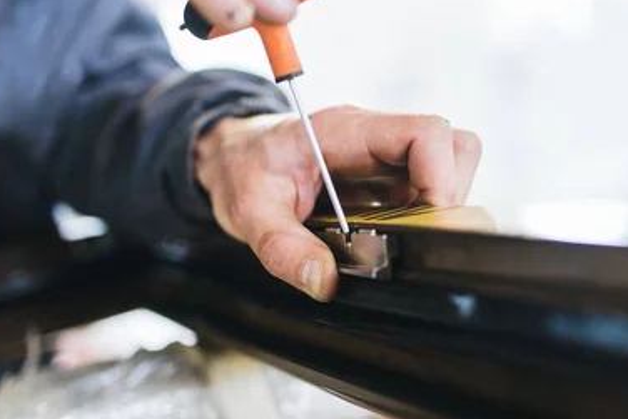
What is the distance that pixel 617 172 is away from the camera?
2.72 metres

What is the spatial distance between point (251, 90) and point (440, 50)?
1.79 m

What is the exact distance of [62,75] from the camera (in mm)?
767

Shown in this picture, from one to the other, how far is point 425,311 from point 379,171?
16 cm

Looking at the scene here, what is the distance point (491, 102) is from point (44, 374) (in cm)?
210

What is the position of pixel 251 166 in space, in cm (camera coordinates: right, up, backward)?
(-4, 3, -51)

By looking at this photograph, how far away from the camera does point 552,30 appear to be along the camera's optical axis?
2.54 metres

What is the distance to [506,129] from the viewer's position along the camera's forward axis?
2.52m

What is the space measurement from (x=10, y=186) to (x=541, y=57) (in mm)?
2047

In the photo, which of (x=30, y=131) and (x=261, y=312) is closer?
(x=261, y=312)

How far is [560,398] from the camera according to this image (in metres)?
0.29

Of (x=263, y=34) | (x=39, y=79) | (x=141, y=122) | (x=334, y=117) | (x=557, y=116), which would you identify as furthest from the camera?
(x=557, y=116)

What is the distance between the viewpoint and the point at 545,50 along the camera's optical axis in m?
2.53

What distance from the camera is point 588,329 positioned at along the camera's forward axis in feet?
0.98

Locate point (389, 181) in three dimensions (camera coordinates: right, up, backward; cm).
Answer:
(5, 2, -53)

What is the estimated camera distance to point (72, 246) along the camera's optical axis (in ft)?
2.45

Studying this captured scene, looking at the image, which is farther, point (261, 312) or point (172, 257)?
point (172, 257)

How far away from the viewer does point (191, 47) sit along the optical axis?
1720 mm

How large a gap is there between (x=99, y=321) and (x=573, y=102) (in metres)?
2.31

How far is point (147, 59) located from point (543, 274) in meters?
0.56

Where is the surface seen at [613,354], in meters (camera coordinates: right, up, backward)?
(0.11, -0.05, -0.28)

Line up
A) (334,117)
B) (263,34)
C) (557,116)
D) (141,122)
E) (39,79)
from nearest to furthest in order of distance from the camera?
(263,34) < (334,117) < (141,122) < (39,79) < (557,116)

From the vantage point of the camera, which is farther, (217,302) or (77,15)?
(77,15)
